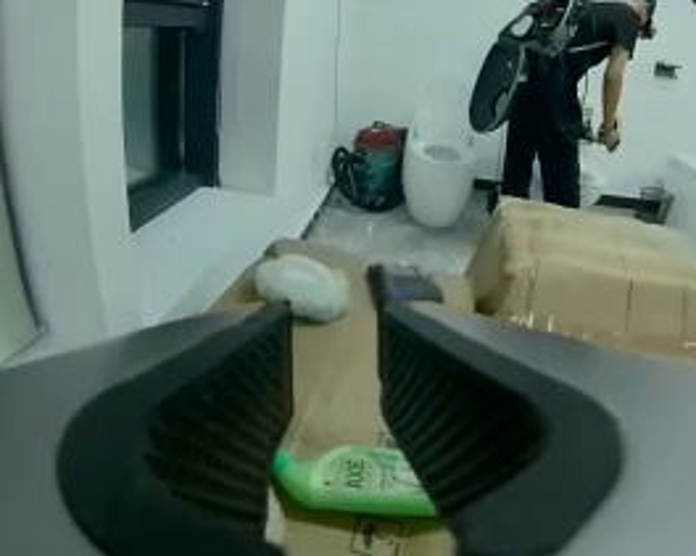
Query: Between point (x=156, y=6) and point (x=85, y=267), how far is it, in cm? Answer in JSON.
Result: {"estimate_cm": 75.0}
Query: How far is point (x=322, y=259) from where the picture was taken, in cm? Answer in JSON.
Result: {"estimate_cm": 92.4}
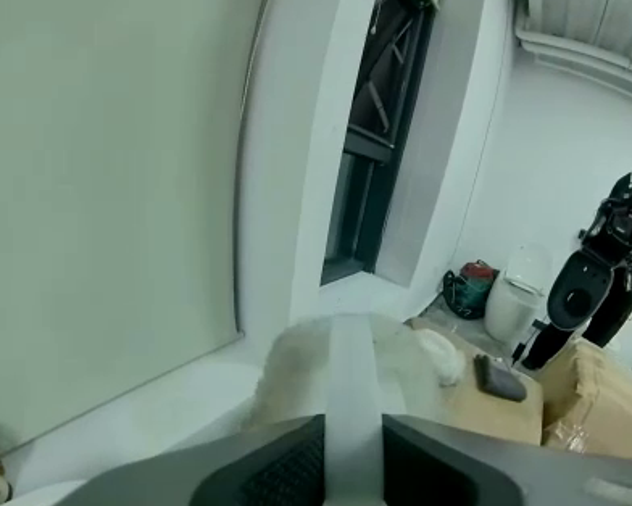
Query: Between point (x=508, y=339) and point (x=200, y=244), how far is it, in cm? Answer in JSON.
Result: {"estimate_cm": 222.0}
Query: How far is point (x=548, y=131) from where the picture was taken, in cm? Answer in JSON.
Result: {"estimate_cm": 152.3}
